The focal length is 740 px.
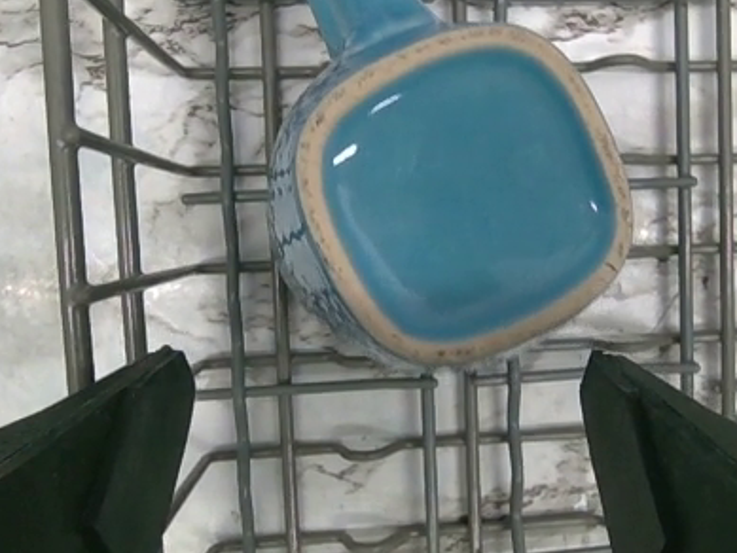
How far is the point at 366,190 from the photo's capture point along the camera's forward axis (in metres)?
0.11

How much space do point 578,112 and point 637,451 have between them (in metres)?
0.05

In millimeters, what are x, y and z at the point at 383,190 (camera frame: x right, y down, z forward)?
(2, -13, 114)

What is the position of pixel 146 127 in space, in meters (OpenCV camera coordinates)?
(-0.066, -0.045, 0.227)

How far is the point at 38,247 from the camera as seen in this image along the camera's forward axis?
0.748ft

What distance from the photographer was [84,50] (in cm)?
22.4

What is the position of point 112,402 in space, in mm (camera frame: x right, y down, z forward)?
(-38, 19, 114)

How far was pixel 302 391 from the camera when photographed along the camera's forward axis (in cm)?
22.4

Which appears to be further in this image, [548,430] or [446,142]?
[548,430]

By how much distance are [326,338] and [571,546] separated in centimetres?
10.5

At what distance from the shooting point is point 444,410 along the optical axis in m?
0.23

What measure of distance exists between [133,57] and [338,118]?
13.5cm

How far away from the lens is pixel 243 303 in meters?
0.23

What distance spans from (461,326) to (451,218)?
1.7 cm

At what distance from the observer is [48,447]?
9.5 cm

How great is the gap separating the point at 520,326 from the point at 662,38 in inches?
6.04

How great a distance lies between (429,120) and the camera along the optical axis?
11.5 centimetres

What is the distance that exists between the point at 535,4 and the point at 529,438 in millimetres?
135

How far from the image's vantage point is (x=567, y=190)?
115 millimetres

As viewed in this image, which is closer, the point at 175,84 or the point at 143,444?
the point at 143,444
